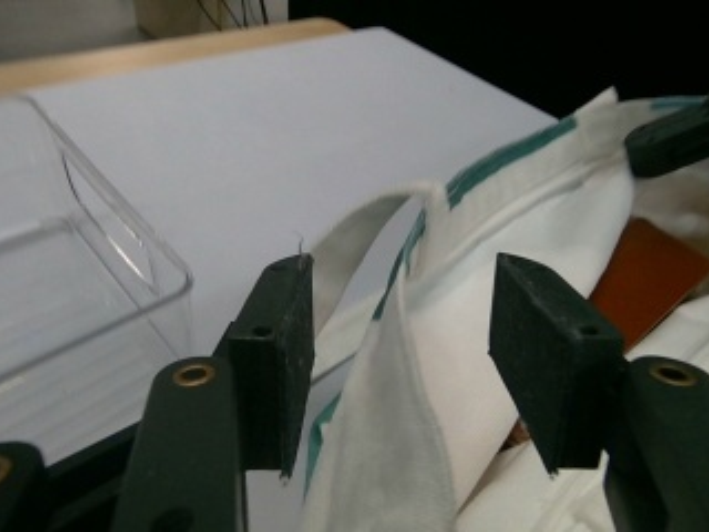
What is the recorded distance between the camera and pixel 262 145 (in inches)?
14.47

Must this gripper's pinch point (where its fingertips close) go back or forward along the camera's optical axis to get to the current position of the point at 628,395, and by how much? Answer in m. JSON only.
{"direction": "back", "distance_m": 0.046}

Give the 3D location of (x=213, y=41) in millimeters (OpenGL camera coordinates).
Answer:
(-155, 248, -527)

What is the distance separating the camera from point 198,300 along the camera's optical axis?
0.838 ft

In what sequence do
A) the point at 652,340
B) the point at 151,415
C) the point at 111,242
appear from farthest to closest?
1. the point at 111,242
2. the point at 652,340
3. the point at 151,415

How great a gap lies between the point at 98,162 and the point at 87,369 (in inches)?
6.45

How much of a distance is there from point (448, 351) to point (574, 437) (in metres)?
0.108

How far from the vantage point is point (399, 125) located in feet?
1.391

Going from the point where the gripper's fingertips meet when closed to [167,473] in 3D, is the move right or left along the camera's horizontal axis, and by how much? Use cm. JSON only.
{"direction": "left", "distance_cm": 3.0}

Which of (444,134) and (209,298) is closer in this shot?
(209,298)

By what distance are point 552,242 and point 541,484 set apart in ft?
0.350

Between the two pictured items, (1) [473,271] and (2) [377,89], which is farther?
(2) [377,89]

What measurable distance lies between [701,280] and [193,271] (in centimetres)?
27.4

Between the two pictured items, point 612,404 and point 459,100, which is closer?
point 612,404

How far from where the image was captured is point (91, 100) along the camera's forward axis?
373mm

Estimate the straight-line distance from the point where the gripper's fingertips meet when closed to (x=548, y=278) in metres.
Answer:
0.036

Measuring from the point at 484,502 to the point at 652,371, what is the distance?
140mm

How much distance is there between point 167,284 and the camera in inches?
7.09

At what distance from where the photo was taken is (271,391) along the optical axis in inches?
2.92

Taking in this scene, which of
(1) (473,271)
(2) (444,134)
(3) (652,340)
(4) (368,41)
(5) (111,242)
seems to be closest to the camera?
(1) (473,271)

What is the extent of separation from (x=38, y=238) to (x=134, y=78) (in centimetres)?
20.4

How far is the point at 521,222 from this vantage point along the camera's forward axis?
9.09 inches

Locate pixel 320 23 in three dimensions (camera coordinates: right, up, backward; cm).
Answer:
(-4.5, 31.7, -62.5)

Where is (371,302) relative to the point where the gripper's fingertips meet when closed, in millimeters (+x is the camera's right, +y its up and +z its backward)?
(0, -13, -156)

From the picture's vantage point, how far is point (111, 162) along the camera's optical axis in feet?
1.063

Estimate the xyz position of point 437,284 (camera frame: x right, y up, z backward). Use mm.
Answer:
(34, -8, -198)

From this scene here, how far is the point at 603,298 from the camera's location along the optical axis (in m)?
0.235
